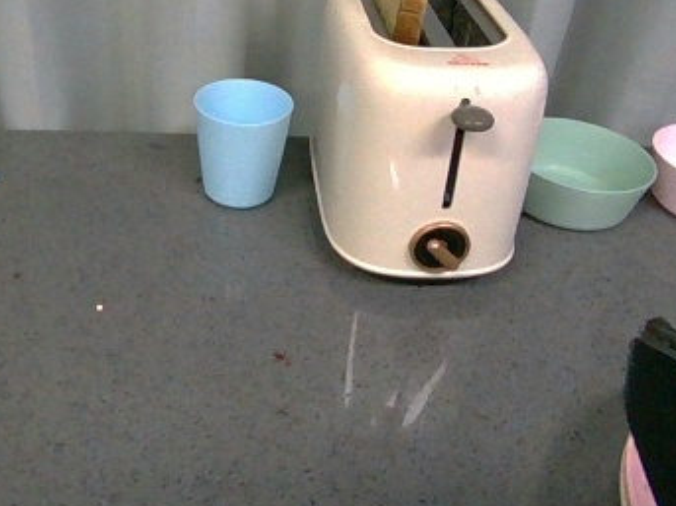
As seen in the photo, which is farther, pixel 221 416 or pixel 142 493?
pixel 221 416

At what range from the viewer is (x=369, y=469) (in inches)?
17.24

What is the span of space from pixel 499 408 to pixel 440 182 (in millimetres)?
141

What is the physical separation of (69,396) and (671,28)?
578mm

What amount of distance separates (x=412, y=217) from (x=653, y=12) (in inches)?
13.20

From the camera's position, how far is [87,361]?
0.475 metres

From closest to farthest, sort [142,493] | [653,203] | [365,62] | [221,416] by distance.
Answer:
1. [142,493]
2. [221,416]
3. [365,62]
4. [653,203]

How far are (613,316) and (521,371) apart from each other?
3.87 inches

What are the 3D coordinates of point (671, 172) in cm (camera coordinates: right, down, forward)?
(26.9, -6.8, 68.0)

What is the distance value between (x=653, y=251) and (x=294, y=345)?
0.303m

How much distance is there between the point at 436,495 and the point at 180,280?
225 millimetres

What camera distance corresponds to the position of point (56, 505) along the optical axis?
0.393 metres

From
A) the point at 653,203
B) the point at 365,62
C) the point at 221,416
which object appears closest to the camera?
the point at 221,416

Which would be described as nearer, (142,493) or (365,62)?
(142,493)

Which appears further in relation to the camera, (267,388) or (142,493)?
(267,388)

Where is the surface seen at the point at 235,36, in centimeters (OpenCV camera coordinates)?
(-9.0, -19.1, 67.6)

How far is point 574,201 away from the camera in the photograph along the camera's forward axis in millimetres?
634

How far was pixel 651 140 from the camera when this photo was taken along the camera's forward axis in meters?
0.781

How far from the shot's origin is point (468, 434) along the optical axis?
1.534ft

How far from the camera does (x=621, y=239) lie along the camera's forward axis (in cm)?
64.9

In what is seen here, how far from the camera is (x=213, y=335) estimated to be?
506mm

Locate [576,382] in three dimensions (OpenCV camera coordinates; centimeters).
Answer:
(14.4, 7.8, 51.4)

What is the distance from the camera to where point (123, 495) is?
15.89 inches
